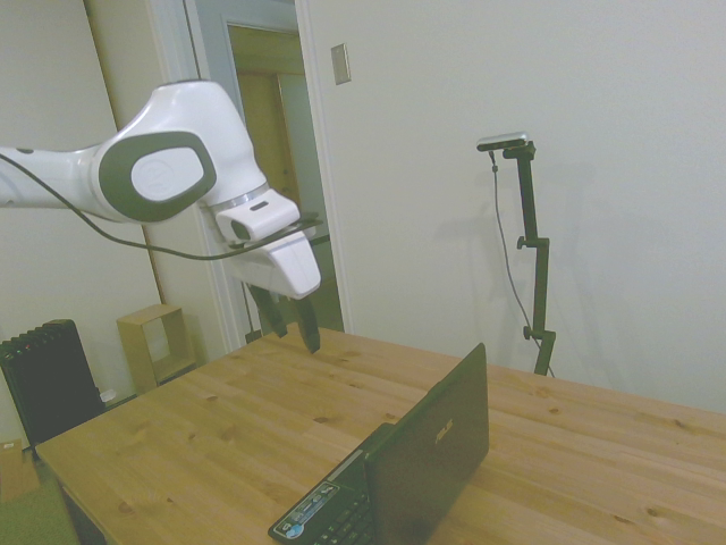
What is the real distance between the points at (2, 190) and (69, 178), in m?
0.062
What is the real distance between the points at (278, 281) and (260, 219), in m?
0.083
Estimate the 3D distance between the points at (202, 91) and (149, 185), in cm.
12.0
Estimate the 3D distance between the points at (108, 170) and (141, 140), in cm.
4.2
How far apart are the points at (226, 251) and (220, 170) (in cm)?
15.9
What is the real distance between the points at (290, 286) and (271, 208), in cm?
9.0
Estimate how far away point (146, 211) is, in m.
0.439
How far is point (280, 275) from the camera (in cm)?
51.6
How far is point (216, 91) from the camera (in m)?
0.478
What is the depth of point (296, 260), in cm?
49.5
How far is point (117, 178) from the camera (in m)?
0.419
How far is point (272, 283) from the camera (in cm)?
54.5
